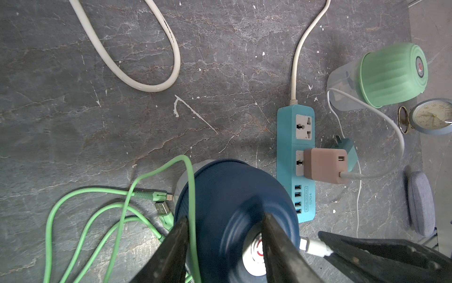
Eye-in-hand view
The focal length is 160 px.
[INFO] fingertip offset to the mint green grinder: right by 23.4 centimeters, then up by 5.3 centimeters, then forward by 17.9 centimeters
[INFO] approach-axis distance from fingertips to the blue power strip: 10.9 centimeters
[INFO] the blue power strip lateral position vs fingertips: right by 10.5 centimeters
